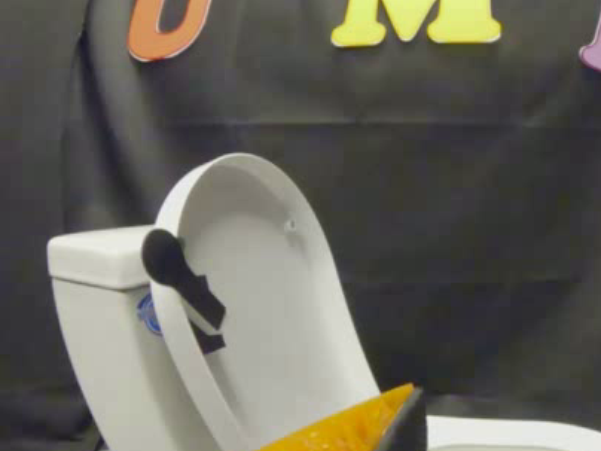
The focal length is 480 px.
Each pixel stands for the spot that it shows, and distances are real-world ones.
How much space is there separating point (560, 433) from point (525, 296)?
60.2 cm

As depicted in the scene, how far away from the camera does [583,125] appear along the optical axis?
2.960 ft

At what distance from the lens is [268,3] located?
3.748 feet

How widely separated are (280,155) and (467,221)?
0.50 m

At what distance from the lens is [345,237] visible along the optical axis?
117.5 centimetres

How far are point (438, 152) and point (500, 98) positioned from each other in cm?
19.9

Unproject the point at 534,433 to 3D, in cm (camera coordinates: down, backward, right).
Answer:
(31.4, -50.9, 26.4)

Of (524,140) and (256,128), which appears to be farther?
(256,128)

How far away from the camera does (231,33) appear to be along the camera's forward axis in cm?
119.5

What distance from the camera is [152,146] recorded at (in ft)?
4.41

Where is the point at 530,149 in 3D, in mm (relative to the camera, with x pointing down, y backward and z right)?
(-198, -965, 504)

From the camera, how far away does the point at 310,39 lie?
43.89 inches

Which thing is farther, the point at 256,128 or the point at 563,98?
the point at 256,128

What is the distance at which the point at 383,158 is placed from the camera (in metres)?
1.10

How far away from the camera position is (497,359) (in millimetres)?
1092

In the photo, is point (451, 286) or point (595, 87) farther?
point (451, 286)

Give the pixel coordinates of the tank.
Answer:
(109, 319)

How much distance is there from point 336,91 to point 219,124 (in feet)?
1.12
